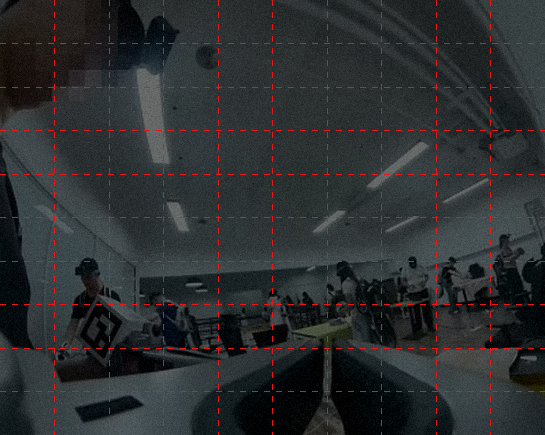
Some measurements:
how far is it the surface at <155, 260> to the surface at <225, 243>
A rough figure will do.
179 cm.

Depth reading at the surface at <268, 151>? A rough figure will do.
373 cm.

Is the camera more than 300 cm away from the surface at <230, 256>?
Yep.

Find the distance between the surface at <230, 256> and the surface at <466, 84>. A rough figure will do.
551 cm.

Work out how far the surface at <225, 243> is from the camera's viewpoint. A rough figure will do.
543 cm.

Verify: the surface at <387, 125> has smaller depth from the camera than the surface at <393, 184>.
Yep.

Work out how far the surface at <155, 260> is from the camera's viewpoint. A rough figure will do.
496 cm.

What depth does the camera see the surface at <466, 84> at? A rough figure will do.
127 cm.

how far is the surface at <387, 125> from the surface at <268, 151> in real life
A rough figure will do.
213 cm.

